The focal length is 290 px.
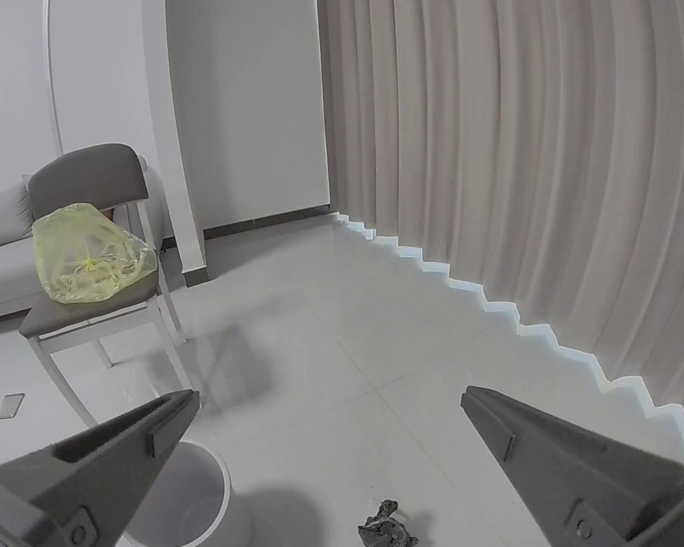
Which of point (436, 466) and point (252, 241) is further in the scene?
point (252, 241)

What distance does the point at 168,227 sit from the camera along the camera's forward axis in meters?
1.91

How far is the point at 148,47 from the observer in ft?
3.01

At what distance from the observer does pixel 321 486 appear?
1.989ft

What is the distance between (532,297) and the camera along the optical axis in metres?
0.99

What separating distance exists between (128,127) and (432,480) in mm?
2444

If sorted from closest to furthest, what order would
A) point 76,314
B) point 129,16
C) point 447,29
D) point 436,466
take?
point 76,314
point 436,466
point 447,29
point 129,16

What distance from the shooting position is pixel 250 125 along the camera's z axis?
1928mm

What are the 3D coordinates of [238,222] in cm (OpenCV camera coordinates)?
(-82.7, -40.0, 218.6)

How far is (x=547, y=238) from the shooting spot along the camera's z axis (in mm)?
870

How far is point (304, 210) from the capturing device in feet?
7.93

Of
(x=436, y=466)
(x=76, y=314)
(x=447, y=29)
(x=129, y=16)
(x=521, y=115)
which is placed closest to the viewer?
(x=76, y=314)

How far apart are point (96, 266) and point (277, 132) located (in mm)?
1835

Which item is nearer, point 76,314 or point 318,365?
point 76,314

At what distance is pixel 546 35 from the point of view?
2.164 ft

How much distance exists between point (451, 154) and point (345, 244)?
36.18 inches

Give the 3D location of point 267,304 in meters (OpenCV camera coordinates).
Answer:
(-0.348, 0.146, 1.318)

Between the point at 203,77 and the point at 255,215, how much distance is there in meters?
1.13

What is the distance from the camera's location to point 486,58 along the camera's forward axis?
874mm

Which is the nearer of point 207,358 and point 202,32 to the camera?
point 207,358

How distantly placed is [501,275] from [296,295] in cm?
92.8

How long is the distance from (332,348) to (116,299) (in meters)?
0.72

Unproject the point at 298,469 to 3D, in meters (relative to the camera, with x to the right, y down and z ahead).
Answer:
(-0.103, 0.496, 0.643)
